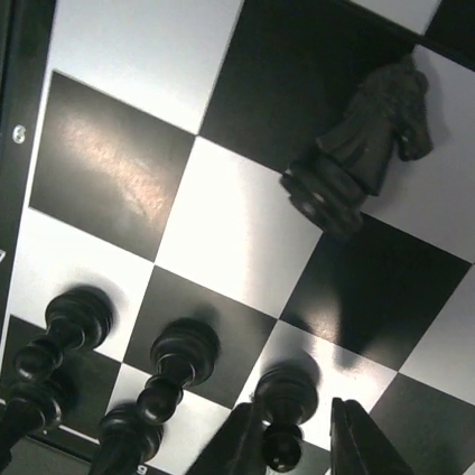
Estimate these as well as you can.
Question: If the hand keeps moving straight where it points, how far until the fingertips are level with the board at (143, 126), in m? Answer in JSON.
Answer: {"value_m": 0.02}

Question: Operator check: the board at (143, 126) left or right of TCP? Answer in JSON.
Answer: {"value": "left"}

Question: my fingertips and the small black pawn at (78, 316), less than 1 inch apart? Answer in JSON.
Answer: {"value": false}

